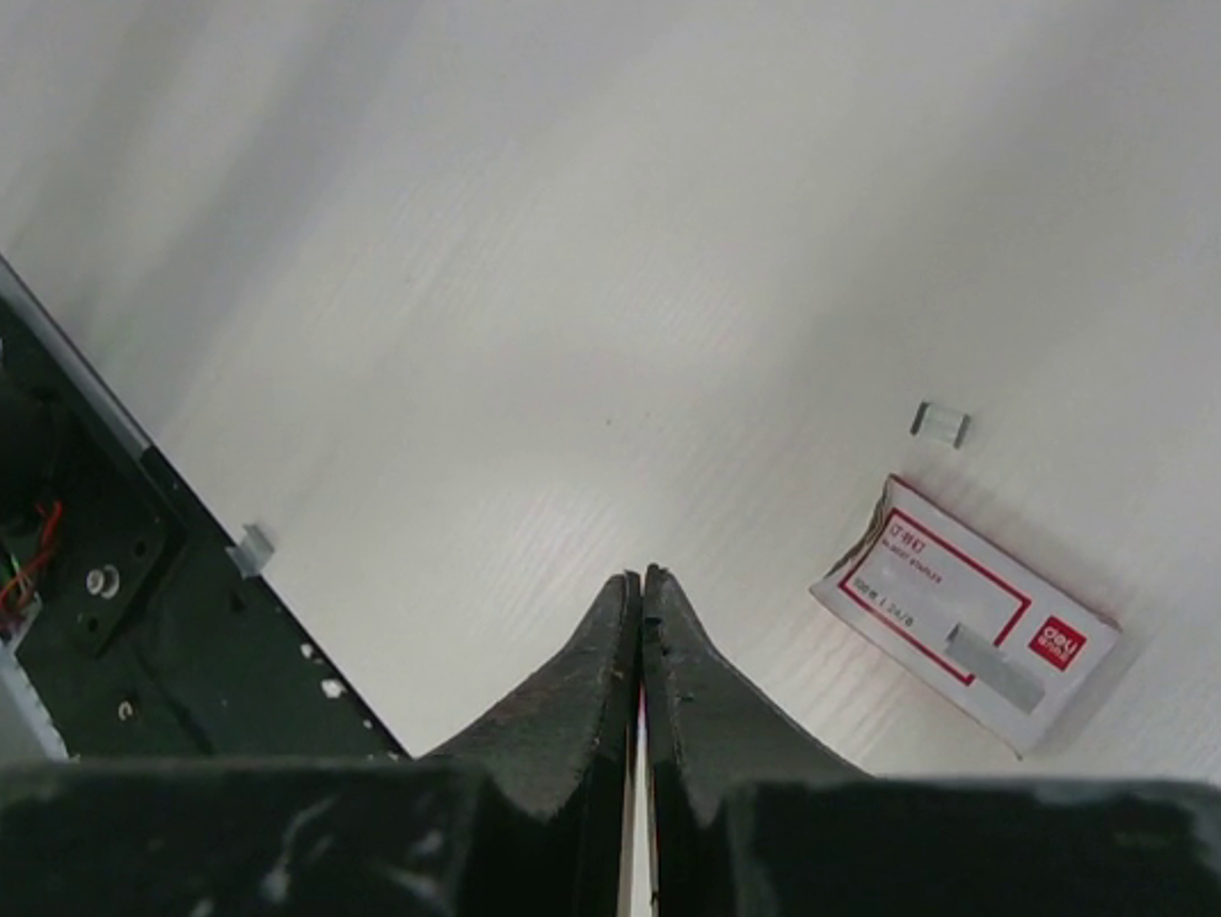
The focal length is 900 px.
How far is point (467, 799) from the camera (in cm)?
3.3
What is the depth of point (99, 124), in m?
0.423
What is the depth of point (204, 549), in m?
0.357
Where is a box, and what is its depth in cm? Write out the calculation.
Location: (1002, 643)
Edge pixels: (860, 542), (1075, 695)
Size in the image = sqrt((1075 - 860)^2 + (695 - 542)^2) = 264 px
True size: about 6.3 cm
Depth = focal length * true size / size in the image = 900 * 6.3 / 264 = 21.5 cm
